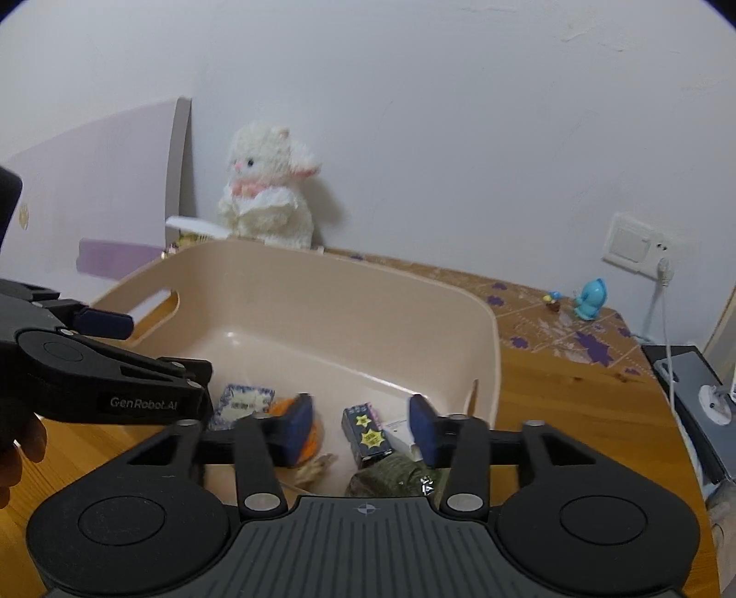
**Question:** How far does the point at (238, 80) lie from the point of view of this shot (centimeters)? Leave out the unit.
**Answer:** 46.8

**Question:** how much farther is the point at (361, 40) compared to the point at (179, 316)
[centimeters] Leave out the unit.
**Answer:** 8.1

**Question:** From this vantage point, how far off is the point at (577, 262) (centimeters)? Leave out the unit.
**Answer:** 52.0

